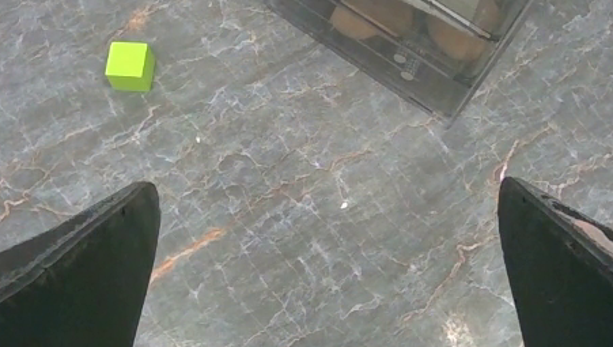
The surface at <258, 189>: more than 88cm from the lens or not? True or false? False
